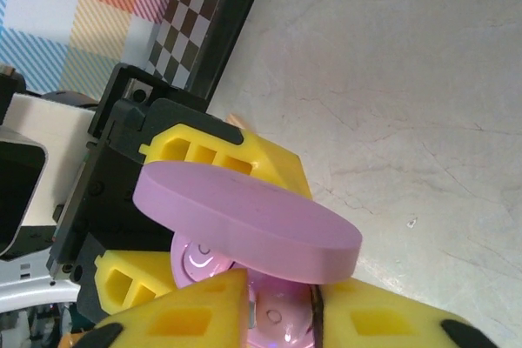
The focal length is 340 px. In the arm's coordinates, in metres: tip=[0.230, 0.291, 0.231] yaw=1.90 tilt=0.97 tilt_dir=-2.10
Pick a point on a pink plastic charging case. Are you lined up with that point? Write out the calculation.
Pink plastic charging case: pixel (224, 215)
Where the gripper would land if lowered straight down: (279, 286)
Gap right in the image ≈ 0.012 m (measured in the arm's xy plane; from this camera angle, the point appears left of the landing spot)
Gap up in the image ≈ 0.018 m
Image right, in the arm's axes = (cos(yaw), sin(yaw)) = (cos(1.90), sin(1.90)) = (-0.323, 0.946)
Image up, in the arm's axes = (-sin(yaw), cos(yaw)) = (-0.946, -0.323)
Move = gap right × image right + gap up × image up = 0.012 × (-0.323, 0.946) + 0.018 × (-0.946, -0.323) = (-0.021, 0.006) m
Target = tip + move = (0.230, 0.291) + (-0.021, 0.006) = (0.209, 0.297) m
Length of the move = √((-0.021)² + 0.006²) = 0.022 m
Lined up (within 0.02 m)? 0.022 ≥ 0.02, so no
